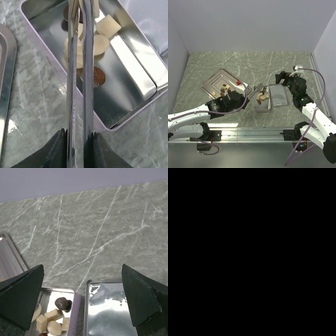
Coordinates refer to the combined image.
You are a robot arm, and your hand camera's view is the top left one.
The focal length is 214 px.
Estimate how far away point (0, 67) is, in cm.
28.2
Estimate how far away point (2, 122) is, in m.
0.27
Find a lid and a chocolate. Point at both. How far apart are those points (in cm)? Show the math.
Lid: pixel (160, 12), depth ~ 34.1 cm
Chocolate: pixel (103, 26), depth ~ 29.7 cm
Offset across the image ~ 10.4 cm
Depth offset = 34.1 - 29.7 = 4.4 cm
Distance = sqrt(offset across the image**2 + depth offset**2) = sqrt(10.4**2 + 4.4**2) = 11.3 cm
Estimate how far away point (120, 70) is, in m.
0.31
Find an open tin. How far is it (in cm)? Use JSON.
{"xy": [130, 72], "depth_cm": 31.3}
